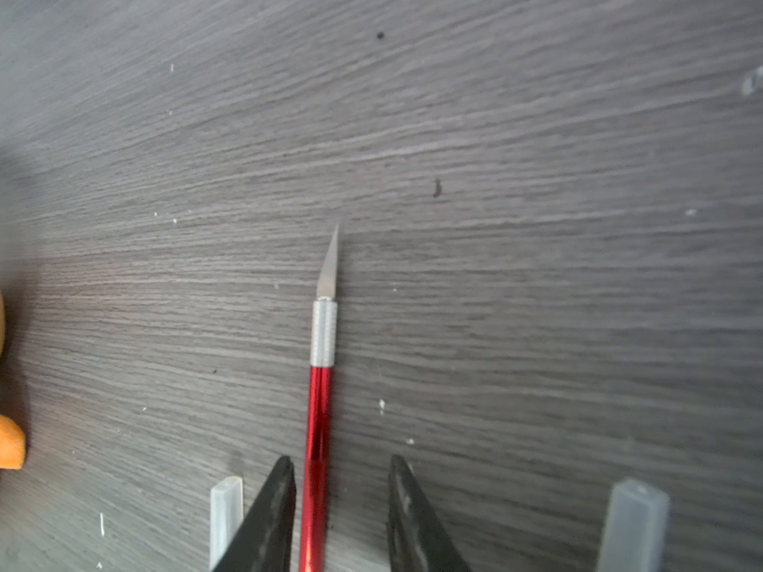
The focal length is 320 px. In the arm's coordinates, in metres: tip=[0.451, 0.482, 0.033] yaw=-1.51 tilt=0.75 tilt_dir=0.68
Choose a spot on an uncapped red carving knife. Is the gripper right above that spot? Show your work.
Uncapped red carving knife: pixel (320, 406)
Where the gripper would land: (358, 462)
Gap right in the image ≈ -0.010 m
Gap up in the image ≈ 0.017 m
Image right, in the arm's axes = (cos(yaw), sin(yaw)) = (cos(-1.51), sin(-1.51)) = (0.061, -0.998)
Image up, in the arm's axes = (-sin(yaw), cos(yaw)) = (0.998, 0.061)
Move = gap right × image right + gap up × image up = -0.010 × (0.061, -0.998) + 0.017 × (0.998, 0.061) = (0.016, 0.011) m
Target = tip + move = (0.451, 0.482) + (0.016, 0.011) = (0.467, 0.493) m
Length of the move = √(0.016² + 0.011²) = 0.019 m
Lined up (within 0.02 m)? 0.019 < 0.02, so yes
